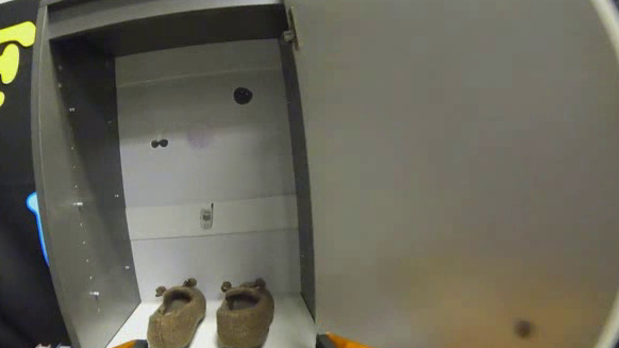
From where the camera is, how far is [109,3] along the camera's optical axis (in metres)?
0.375

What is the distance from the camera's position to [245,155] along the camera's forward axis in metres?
0.675

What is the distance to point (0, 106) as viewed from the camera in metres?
0.675

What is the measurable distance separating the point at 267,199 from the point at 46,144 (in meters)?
0.428

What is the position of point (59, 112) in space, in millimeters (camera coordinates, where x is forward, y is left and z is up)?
(383, 336, 106)

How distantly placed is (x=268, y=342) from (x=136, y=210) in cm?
39.6

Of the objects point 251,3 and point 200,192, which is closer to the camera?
point 251,3

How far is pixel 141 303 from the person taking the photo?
0.622 metres

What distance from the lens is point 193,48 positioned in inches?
25.75

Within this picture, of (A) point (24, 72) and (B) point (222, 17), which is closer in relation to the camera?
(B) point (222, 17)

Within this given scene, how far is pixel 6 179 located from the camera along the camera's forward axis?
0.678 metres

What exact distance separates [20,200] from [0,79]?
0.427 metres

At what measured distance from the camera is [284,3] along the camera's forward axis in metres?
0.415

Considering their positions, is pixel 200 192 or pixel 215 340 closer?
pixel 215 340

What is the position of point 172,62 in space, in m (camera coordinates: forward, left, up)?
(0.648, 0.269, 0.271)

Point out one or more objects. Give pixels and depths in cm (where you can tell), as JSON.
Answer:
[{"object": "pale bottom shelf", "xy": [293, 341], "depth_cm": 48.7}, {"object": "tall pale cabinet door", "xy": [457, 149]}, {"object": "open grey shoe cabinet", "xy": [85, 224], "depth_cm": 44.0}]

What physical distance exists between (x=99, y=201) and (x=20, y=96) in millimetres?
567

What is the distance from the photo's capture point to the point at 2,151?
2.220 ft
